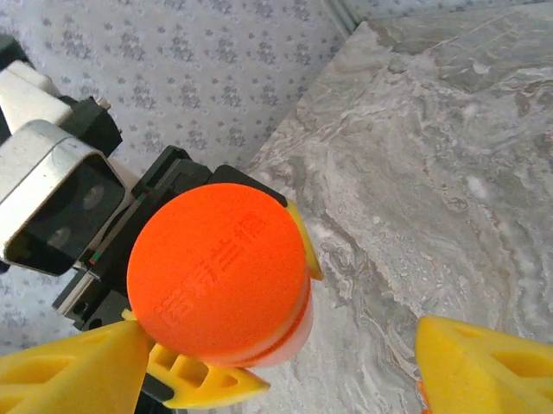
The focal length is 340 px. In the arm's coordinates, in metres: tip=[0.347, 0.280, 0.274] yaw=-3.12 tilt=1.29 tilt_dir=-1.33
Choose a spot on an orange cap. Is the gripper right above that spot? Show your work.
Orange cap: pixel (218, 279)
Spot straight below the gripper: (281, 334)
Error right in the image ≈ -0.003 m
Error up in the image ≈ 0.007 m
Image right, in the arm's axes = (cos(yaw), sin(yaw)) = (cos(-3.12), sin(-3.12)) = (-1.000, -0.022)
Image up, in the arm's axes = (-sin(yaw), cos(yaw)) = (0.022, -1.000)
Move = error right × image right + error up × image up = -0.003 × (-1.000, -0.022) + 0.007 × (0.022, -1.000) = (0.003, -0.007) m
New position = tip + move = (0.347, 0.280) + (0.003, -0.007) = (0.350, 0.273) m
Distance to move = √(0.003² + (-0.007)²) = 0.008 m
Lined up (within 0.02 m)? 0.008 < 0.02, so yes
